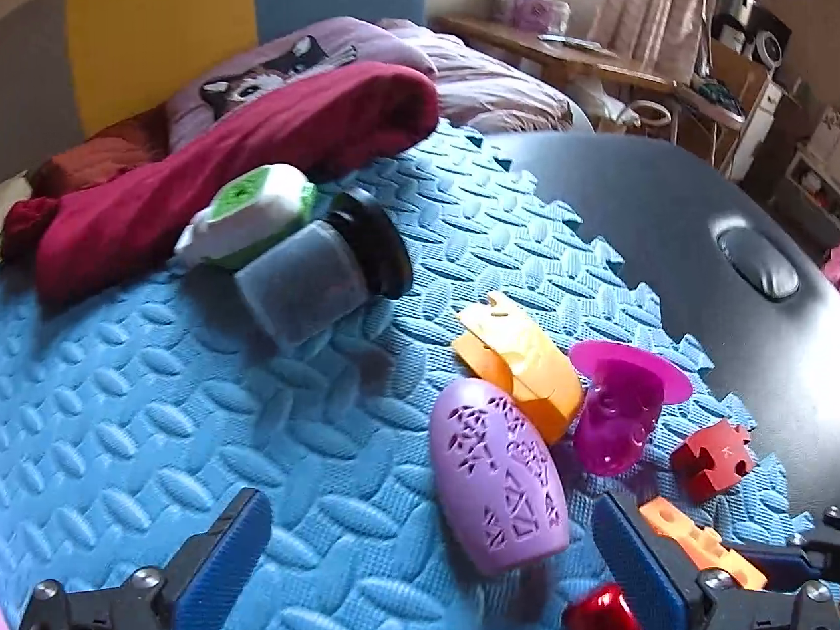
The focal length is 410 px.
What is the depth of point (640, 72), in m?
0.785
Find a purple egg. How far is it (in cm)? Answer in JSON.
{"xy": [495, 474], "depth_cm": 12.7}
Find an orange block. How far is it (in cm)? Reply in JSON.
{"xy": [702, 543], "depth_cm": 11.2}
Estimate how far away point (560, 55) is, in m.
0.655
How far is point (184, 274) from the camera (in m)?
0.201
